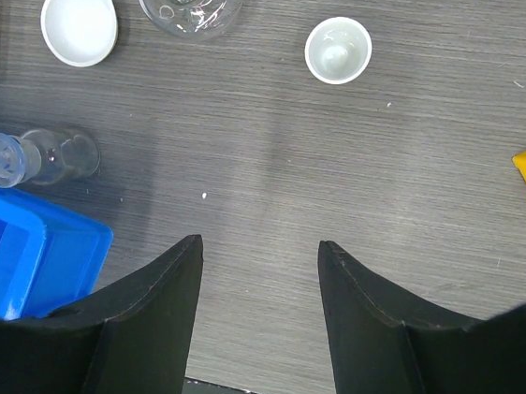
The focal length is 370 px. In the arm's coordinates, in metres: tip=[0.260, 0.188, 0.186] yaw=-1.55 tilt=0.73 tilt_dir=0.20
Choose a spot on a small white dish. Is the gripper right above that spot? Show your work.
Small white dish: pixel (80, 25)
Spot straight below the gripper: (294, 192)
Gap right in the image: about -0.177 m
Gap up in the image: about 0.138 m
Image right, in the arm's axes = (cos(yaw), sin(yaw)) = (cos(-1.55), sin(-1.55)) = (0.021, -1.000)
Image up, in the arm's axes = (-sin(yaw), cos(yaw)) = (1.000, 0.021)
Move = gap right * image right + gap up * image up = -0.177 * (0.021, -1.000) + 0.138 * (1.000, 0.021) = (0.134, 0.180) m
Goal = tip + move = (0.260, 0.188) + (0.134, 0.180) = (0.394, 0.368) m
Length of the move = sqrt(0.134^2 + 0.180^2) = 0.224 m
Lined up (within 0.02 m)? 0.224 >= 0.02, so no
